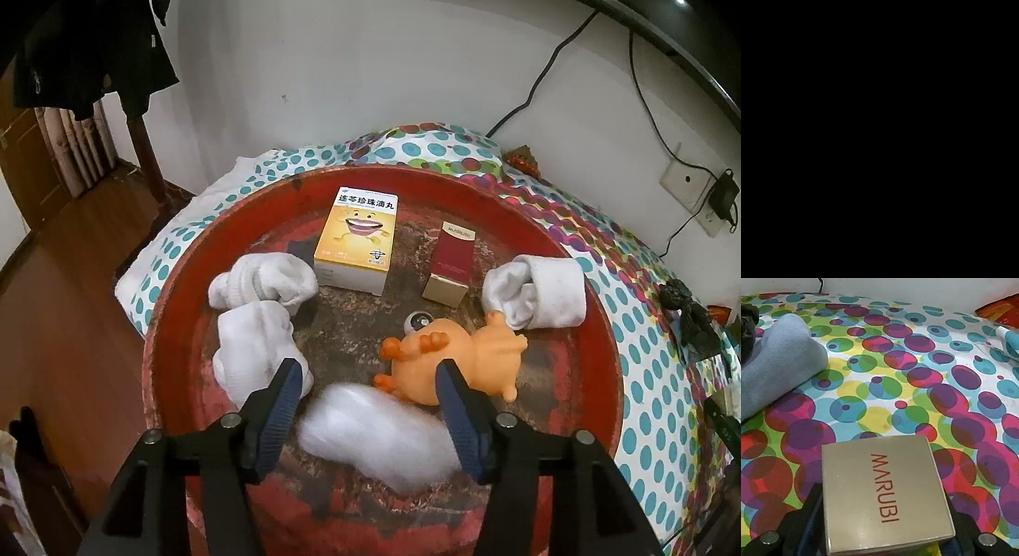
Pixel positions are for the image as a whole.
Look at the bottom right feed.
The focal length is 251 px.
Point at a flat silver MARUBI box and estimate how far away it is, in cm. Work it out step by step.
Location: (882, 493)
Opposite edges: (823, 501), (943, 488)
Size in the image = sqrt((943 - 823)^2 + (501 - 488)^2) = 121 px
Real size ≈ 4.3 cm
Distance from the camera = focal length * real size / size in the image = 251 * 4.3 / 121 = 8.9 cm
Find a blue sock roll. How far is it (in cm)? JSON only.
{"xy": [776, 371], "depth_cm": 15.1}
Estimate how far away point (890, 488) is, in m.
0.09
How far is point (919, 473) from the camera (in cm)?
9.0
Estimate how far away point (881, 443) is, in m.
0.10
